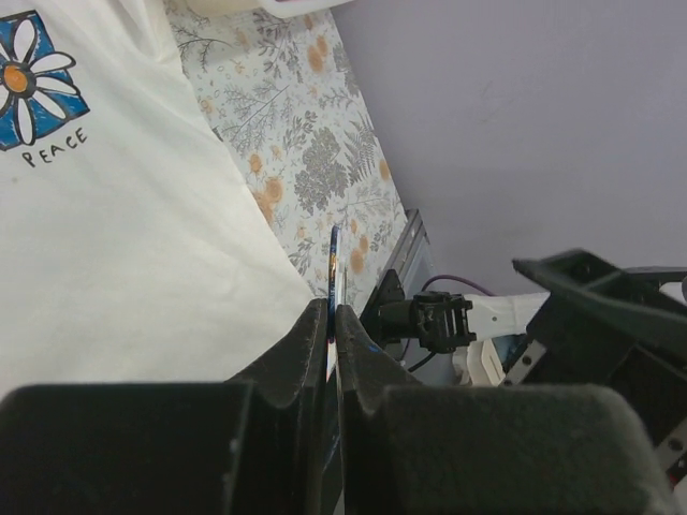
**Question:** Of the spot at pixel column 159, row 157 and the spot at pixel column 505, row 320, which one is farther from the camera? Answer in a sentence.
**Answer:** The spot at pixel column 505, row 320 is the farther one.

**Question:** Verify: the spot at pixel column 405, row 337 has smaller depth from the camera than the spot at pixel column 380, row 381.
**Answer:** No.

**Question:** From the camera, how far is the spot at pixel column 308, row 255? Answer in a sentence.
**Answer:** It's about 54.7 centimeters away.

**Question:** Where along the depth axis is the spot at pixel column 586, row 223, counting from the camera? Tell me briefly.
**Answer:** Close to 76.4 centimeters.

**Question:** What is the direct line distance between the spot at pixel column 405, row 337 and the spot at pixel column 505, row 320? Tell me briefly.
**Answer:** About 15.6 centimeters apart.

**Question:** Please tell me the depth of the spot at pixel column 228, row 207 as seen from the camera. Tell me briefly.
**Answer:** Estimated at 42.8 centimeters.

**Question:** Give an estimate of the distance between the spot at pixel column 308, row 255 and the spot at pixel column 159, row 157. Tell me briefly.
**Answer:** About 23.3 centimeters apart.

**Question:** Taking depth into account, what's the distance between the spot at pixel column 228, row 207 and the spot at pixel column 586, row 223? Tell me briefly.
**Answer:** Best guess: 66.1 centimeters.

